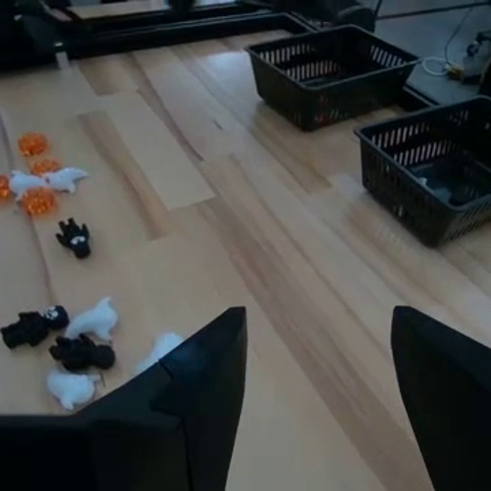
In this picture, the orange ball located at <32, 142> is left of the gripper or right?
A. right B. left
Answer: B
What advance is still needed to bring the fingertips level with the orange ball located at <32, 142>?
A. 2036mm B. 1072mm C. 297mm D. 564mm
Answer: C
